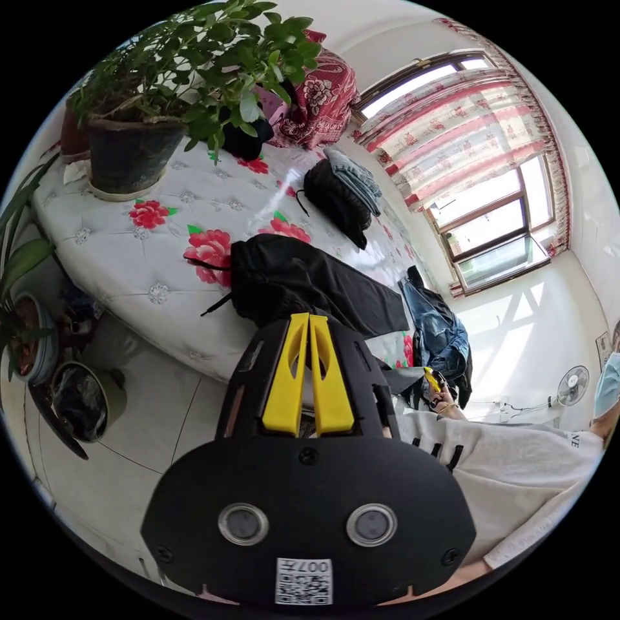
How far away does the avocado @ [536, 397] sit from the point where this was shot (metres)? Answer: I can't see the avocado here.
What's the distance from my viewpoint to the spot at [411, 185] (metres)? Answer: 1.570 metres.
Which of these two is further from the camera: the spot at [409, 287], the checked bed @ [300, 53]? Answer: I don't see the checked bed anywhere in the frame.
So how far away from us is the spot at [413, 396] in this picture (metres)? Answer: 0.792 metres.
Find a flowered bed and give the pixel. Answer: [155, 258]
